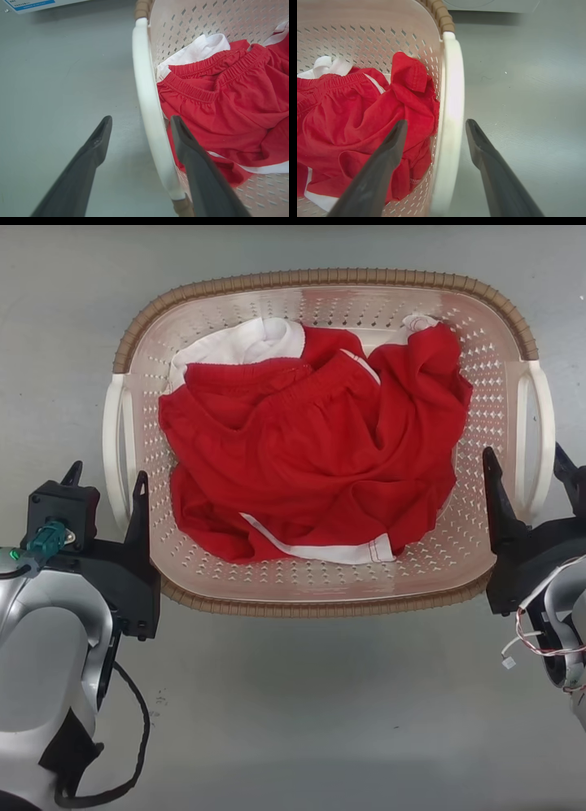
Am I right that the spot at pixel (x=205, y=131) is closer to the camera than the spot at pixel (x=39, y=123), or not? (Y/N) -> Y
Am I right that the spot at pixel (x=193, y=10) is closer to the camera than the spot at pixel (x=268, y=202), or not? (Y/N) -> N
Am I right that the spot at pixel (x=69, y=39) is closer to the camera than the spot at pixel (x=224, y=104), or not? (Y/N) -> N
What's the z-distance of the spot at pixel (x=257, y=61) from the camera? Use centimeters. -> about 16.9 cm
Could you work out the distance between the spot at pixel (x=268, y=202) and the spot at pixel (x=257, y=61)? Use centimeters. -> about 14.7 cm
